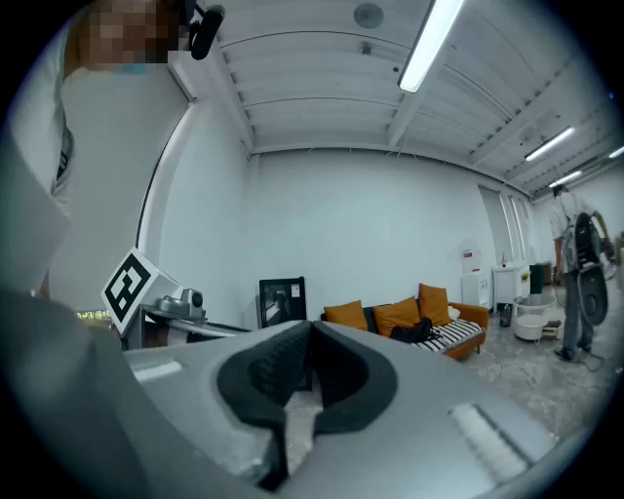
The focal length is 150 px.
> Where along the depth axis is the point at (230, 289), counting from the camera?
about 1.30 m
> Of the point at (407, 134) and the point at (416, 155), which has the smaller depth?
the point at (407, 134)
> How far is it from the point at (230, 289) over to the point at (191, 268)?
about 0.56 m
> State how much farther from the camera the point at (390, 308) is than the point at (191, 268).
about 0.57 m
